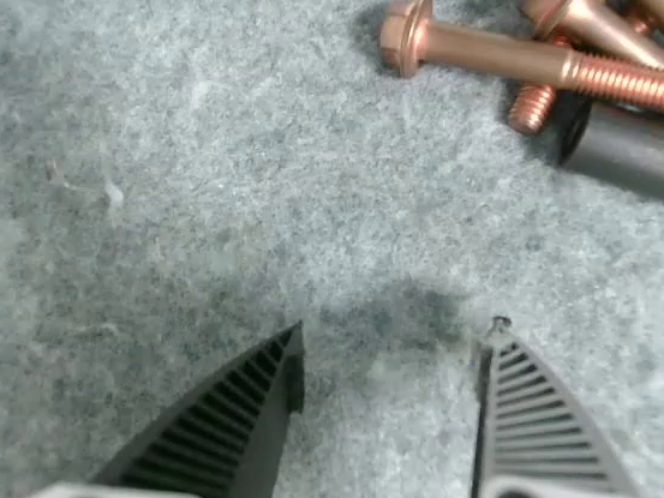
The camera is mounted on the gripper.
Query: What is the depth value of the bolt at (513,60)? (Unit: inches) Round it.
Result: 5 inches
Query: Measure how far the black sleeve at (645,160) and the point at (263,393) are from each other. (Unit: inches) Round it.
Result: 4 inches
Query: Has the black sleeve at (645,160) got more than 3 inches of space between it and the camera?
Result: yep
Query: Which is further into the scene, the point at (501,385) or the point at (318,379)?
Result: the point at (318,379)
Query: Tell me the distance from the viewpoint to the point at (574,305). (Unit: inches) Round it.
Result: 5 inches
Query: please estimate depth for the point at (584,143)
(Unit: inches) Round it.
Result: 5 inches
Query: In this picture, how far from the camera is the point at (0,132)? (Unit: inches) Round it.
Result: 6 inches
